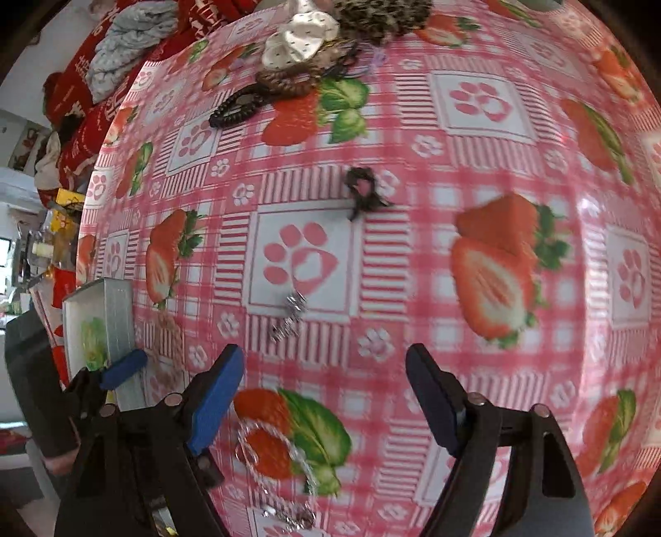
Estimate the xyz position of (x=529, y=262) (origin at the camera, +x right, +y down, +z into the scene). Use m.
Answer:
(0.116, -0.011, 0.109)

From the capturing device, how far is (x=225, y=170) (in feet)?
0.592

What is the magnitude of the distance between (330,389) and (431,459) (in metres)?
0.078

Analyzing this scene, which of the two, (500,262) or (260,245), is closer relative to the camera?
(500,262)

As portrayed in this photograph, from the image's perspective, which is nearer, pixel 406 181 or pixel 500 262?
pixel 500 262

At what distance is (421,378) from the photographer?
9.2 centimetres

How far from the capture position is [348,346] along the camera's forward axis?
0.138 m

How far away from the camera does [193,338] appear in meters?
0.174

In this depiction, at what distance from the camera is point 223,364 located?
94 mm

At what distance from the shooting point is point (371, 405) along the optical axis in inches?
5.14

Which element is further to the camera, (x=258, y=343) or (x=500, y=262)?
(x=258, y=343)

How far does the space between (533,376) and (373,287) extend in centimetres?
11.3

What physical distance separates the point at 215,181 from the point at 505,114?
23.1 centimetres

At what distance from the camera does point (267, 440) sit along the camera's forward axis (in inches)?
5.80

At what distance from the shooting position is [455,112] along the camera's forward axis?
129 mm

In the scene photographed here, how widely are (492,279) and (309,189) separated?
4.82 inches

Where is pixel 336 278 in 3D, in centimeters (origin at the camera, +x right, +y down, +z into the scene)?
(0.7, -0.2, 14.4)
